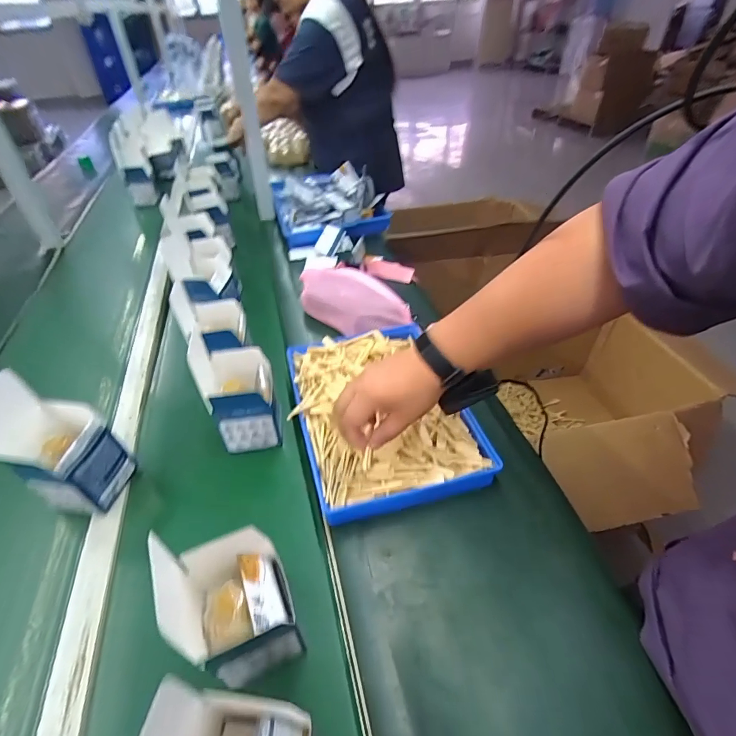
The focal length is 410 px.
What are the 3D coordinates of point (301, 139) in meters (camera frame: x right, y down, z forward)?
(-0.279, -0.945, 1.709)

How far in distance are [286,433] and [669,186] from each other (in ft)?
1.698

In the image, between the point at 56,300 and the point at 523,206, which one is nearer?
the point at 56,300

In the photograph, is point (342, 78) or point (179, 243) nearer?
point (179, 243)

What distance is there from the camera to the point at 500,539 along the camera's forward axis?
490 mm

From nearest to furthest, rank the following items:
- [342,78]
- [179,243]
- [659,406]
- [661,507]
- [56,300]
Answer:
[661,507] → [179,243] → [56,300] → [659,406] → [342,78]

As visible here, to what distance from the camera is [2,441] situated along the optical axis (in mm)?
455

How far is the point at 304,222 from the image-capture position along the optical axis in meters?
1.087

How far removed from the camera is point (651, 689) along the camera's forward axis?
0.379m

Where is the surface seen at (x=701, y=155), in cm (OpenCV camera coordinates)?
(21.8, -13.9, 28.1)

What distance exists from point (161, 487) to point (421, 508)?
1.228 ft

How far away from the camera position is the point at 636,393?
1182 millimetres

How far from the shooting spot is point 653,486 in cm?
77.9

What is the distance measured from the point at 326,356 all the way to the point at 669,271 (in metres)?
0.478

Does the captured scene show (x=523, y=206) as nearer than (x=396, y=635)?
No

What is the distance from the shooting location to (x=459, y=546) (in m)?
0.486

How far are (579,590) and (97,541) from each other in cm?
56.6

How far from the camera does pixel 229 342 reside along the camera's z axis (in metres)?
0.617

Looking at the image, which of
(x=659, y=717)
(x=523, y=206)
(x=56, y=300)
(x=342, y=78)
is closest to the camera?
(x=659, y=717)

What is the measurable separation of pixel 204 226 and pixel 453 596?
3.079ft

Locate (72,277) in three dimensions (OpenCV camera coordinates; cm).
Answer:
(-79.3, -24.1, 107.8)

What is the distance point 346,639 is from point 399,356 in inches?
11.86

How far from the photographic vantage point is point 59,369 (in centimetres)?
106.4
